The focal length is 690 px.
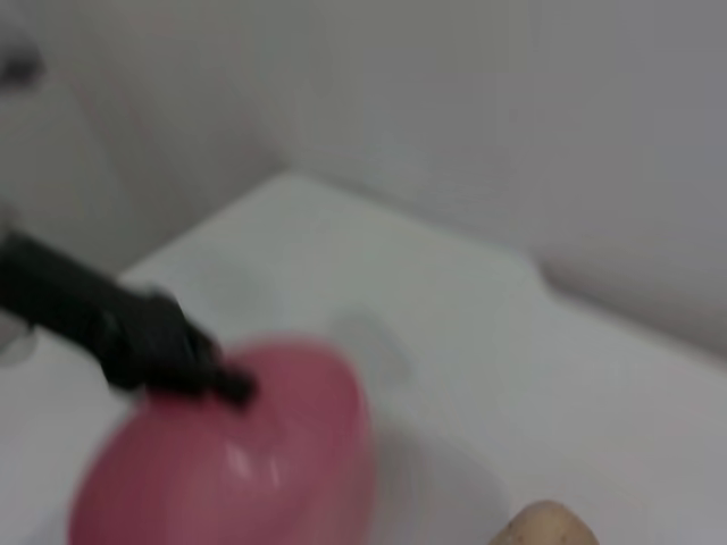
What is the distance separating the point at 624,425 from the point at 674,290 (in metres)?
0.11

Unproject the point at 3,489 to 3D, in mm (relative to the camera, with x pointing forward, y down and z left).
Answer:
(492, 153, 261)

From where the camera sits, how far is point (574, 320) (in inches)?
17.58

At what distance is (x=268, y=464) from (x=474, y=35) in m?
0.29

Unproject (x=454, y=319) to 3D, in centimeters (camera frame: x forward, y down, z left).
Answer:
(48.2, 3.2, -5.9)

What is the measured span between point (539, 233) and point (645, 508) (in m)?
0.23

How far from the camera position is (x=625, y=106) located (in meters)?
0.39

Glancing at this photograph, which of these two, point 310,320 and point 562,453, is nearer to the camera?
point 562,453

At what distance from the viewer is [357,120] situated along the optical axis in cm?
60.8

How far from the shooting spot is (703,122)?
35.6 cm

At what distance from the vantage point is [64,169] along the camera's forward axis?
3.031 feet

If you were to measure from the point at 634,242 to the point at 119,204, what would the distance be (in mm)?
768

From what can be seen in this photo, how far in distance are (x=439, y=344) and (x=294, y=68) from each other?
0.31 meters

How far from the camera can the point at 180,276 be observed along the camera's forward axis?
658 mm

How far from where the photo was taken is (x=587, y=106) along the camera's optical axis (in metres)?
0.41

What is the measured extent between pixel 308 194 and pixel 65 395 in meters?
0.29

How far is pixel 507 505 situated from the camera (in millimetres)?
357

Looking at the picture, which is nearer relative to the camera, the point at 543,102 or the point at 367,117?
the point at 543,102

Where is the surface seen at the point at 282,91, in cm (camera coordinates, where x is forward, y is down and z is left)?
(67.6, -17.9, 8.7)

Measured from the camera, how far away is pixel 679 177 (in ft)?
1.27

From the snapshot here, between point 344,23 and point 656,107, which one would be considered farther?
point 344,23
